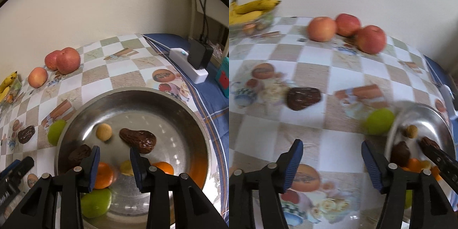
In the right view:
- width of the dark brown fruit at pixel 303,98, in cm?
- The dark brown fruit at pixel 303,98 has a width of 3.2 cm.
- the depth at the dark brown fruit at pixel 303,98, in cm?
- The camera is separated from the dark brown fruit at pixel 303,98 by 17.0 cm.
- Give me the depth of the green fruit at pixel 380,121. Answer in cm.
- Looking through the camera, the green fruit at pixel 380,121 is about 16.7 cm away.
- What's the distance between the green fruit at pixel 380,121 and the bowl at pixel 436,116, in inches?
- The estimated distance from the bowl at pixel 436,116 to the green fruit at pixel 380,121 is 6.6 in.
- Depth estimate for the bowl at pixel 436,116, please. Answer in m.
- The bowl at pixel 436,116 appears at a camera distance of 0.203 m.
